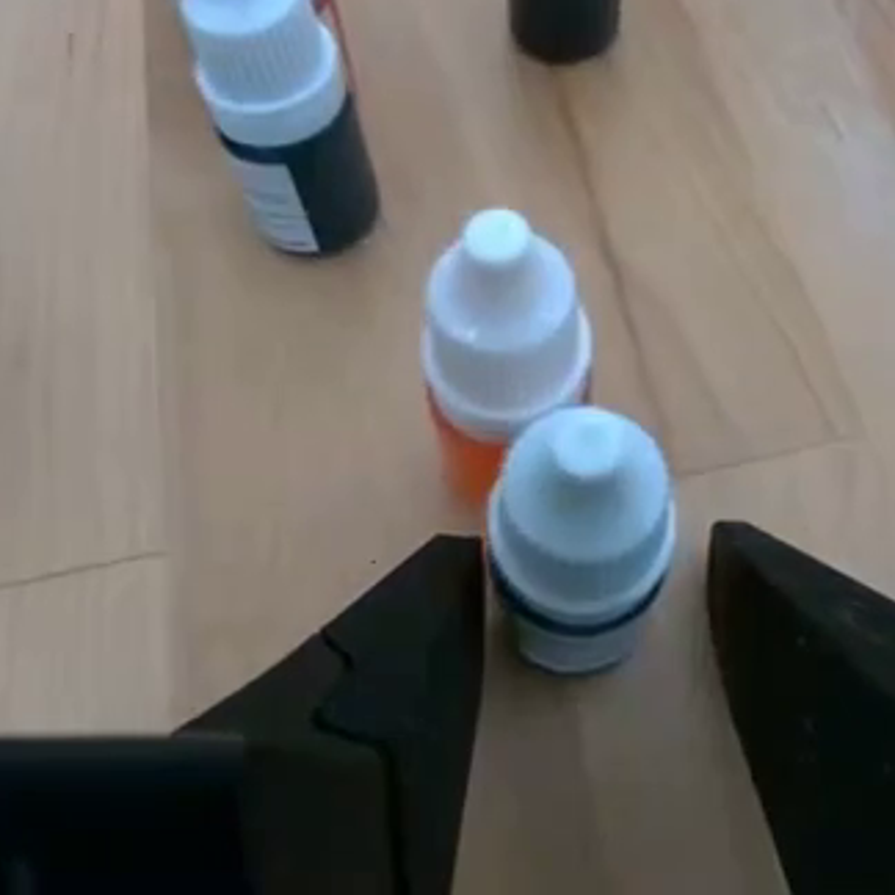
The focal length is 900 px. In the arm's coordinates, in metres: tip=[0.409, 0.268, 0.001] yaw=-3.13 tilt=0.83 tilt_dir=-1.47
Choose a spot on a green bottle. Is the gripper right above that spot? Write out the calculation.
Green bottle: pixel (584, 542)
Where the gripper would land: (599, 556)
Gap right in the image ~ -0.001 m
Gap up in the image ~ -0.008 m
Image right, in the arm's axes = (cos(yaw), sin(yaw)) = (cos(-3.13), sin(-3.13)) = (-1.000, -0.012)
Image up, in the arm's axes = (-sin(yaw), cos(yaw)) = (0.012, -1.000)
Move = gap right * image right + gap up * image up = -0.001 * (-1.000, -0.012) + (-0.008) * (0.012, -1.000) = (0.001, 0.008) m
Target = tip + move = (0.409, 0.268) + (0.001, 0.008) = (0.410, 0.276) m
Length of the move = sqrt(0.001**2 + 0.008**2) = 0.008 m
Lined up (within 0.02 m)? 0.008 < 0.02, so yes
